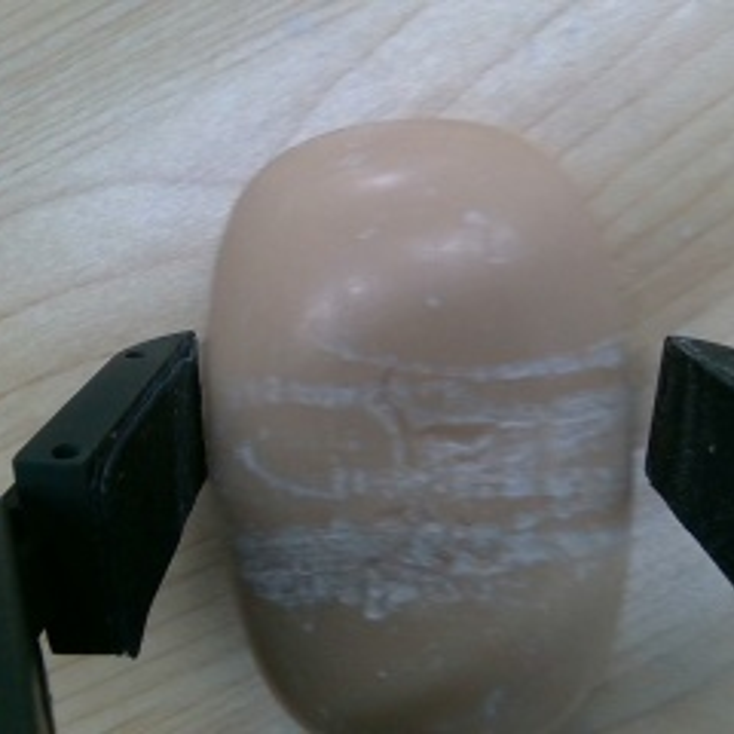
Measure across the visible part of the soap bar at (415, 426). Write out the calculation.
Physical span ≈ 5.0 cm
Edges: (206, 426), (625, 426)
Apparent span = 625 − 206 = 419 px
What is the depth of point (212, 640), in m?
0.12
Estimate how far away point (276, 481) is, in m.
0.07
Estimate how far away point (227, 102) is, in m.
0.10
